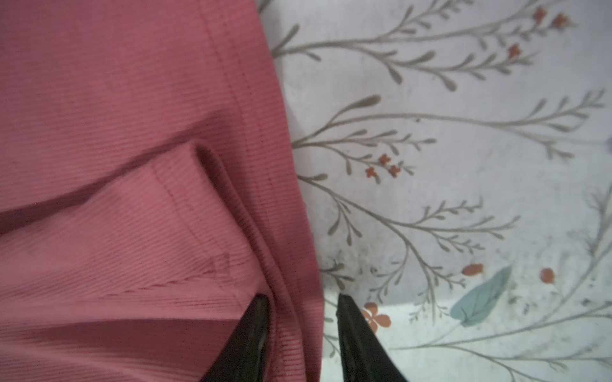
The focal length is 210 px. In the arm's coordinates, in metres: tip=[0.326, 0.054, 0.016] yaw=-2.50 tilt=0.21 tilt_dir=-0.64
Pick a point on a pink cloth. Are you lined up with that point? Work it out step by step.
Pink cloth: at (94, 130)
Where the gripper would land: (302, 303)
Gap right in the image ≈ -0.074 m
Gap up in the image ≈ 0.071 m
Image right, in the arm's axes = (cos(yaw), sin(yaw)) = (cos(-2.50), sin(-2.50)) = (-0.801, -0.598)
Image up, in the arm's axes = (-sin(yaw), cos(yaw)) = (0.598, -0.801)
Move = gap right · image right + gap up · image up = -0.074 · (-0.801, -0.598) + 0.071 · (0.598, -0.801) = (0.102, -0.013) m
New position = tip + move = (0.326, 0.054) + (0.102, -0.013) = (0.428, 0.041) m
Length of the move = √(0.102² + (-0.013)²) = 0.103 m
Lined up (within 0.02 m)? 0.103 ≥ 0.02, so no
